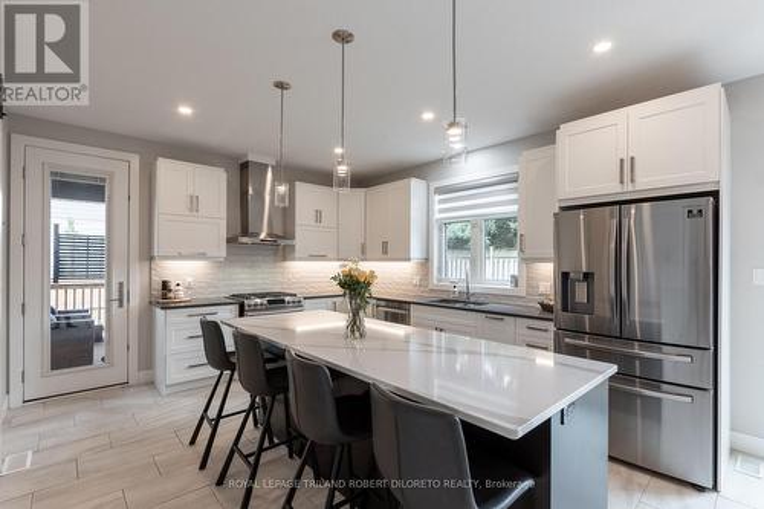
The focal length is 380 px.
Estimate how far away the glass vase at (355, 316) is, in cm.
237.3
